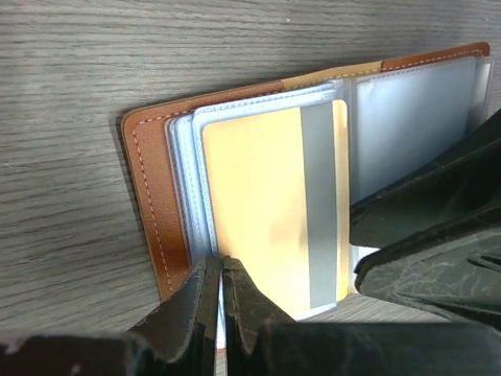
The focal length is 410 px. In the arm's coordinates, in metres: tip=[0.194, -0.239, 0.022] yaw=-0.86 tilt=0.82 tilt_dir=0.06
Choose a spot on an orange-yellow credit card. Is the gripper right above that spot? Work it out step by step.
Orange-yellow credit card: pixel (259, 204)
Going straight down, the gripper lands at: (205, 258)
Gap right in the picture ≈ 0.013 m
Gap up in the picture ≈ 0.022 m
Picture right, in the arm's axes = (cos(yaw), sin(yaw)) = (cos(-0.86), sin(-0.86)) = (0.652, -0.758)
Picture up, in the arm's axes = (-sin(yaw), cos(yaw)) = (0.758, 0.652)
Move = gap right · picture right + gap up · picture up = 0.013 · (0.652, -0.758) + 0.022 · (0.758, 0.652) = (0.025, 0.004) m
Goal = tip + move = (0.194, -0.239) + (0.025, 0.004) = (0.219, -0.235) m
Distance to move = √(0.025² + 0.004²) = 0.025 m
Lined up (within 0.02 m)? 0.025 ≥ 0.02, so no
